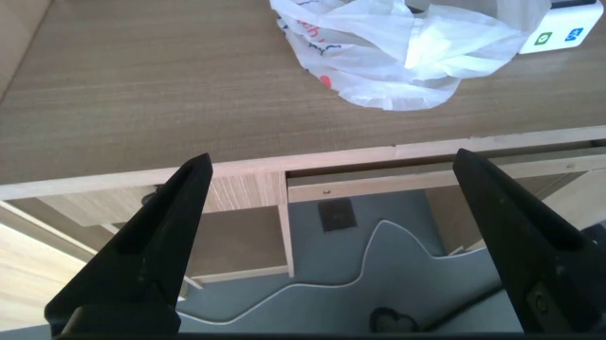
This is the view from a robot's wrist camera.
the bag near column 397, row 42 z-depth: 12.2 inches
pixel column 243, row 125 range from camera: 13.9 inches
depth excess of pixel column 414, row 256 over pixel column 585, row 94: 25.6 inches
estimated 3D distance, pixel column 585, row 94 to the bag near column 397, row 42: 10.2 inches
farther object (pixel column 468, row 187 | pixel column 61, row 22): pixel column 61, row 22
